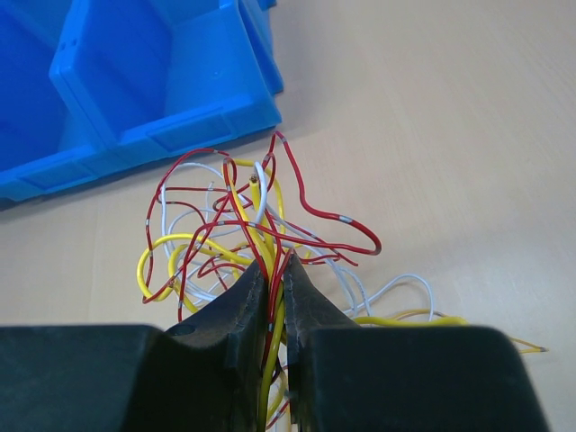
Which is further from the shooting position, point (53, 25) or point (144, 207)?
point (53, 25)

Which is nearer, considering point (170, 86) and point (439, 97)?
point (439, 97)

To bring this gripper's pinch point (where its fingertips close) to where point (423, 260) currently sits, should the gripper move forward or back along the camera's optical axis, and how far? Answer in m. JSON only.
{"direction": "forward", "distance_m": 0.089}

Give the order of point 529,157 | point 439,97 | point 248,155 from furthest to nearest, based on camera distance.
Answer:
point 248,155
point 439,97
point 529,157

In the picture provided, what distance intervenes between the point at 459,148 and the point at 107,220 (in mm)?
324

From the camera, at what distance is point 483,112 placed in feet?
0.88

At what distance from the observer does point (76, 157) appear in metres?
0.32

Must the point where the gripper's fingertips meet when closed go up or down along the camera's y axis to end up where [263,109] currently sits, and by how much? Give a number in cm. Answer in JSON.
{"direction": "up", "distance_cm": 10.6}

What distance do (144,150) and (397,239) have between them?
8.99 inches

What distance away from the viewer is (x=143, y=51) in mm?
370

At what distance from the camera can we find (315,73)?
340 millimetres

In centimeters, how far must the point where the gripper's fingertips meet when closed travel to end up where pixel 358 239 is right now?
12.3

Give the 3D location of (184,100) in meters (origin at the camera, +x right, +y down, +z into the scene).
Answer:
(-0.114, -0.127, 0.381)

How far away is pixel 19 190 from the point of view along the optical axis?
355 mm

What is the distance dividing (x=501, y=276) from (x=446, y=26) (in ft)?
0.74

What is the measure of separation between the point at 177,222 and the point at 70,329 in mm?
298

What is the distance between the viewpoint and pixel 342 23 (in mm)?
355

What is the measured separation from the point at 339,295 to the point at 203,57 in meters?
0.31

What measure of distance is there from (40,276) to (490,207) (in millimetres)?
406

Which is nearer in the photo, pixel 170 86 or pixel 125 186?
pixel 125 186

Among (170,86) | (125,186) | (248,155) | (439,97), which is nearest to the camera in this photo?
(439,97)

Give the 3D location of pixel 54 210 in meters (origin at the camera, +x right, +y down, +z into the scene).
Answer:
(-0.257, -0.009, 0.385)

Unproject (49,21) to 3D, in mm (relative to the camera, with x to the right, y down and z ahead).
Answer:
(-291, -239, 426)

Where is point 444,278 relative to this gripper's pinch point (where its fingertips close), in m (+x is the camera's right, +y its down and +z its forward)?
(0.105, 0.020, 0.080)

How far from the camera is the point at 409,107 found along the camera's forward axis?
290 millimetres

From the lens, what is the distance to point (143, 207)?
13.49 inches

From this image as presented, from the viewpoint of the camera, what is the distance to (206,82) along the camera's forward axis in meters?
0.38
